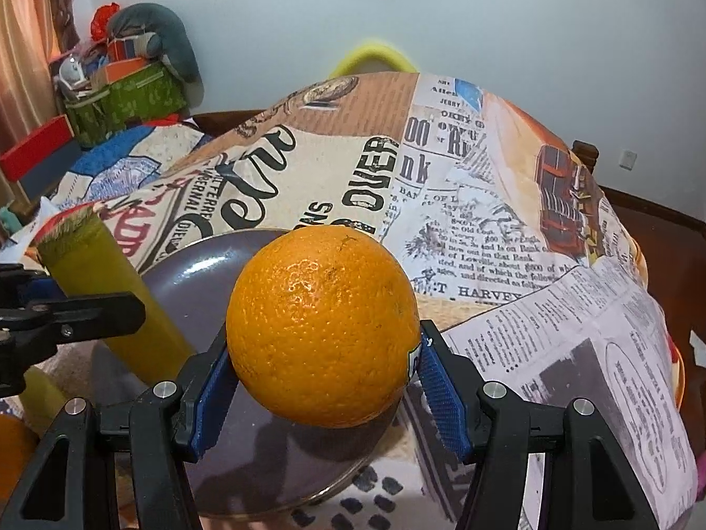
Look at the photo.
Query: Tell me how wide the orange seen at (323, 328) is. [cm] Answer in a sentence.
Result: The orange seen at (323, 328) has a width of 5.6 cm.
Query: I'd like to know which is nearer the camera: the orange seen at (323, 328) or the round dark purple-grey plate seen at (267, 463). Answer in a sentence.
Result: Between the orange seen at (323, 328) and the round dark purple-grey plate seen at (267, 463), the one closer to the camera is the orange.
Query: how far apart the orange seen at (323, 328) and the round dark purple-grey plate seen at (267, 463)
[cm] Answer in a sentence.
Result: As the crow flies, the orange seen at (323, 328) to the round dark purple-grey plate seen at (267, 463) is 10.1 cm.
